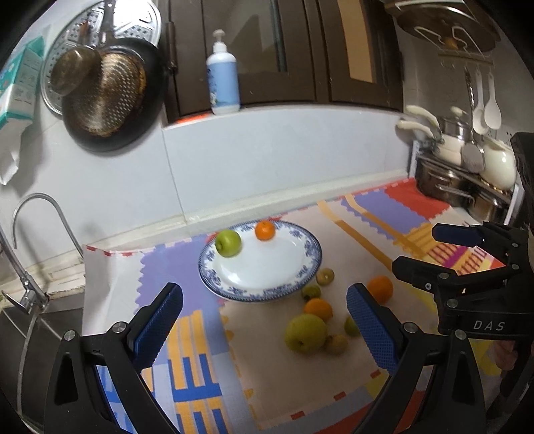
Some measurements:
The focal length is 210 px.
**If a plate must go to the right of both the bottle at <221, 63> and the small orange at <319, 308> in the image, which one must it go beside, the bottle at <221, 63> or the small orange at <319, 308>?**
The small orange.

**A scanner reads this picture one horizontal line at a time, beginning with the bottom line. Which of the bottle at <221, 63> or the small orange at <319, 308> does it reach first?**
The small orange.

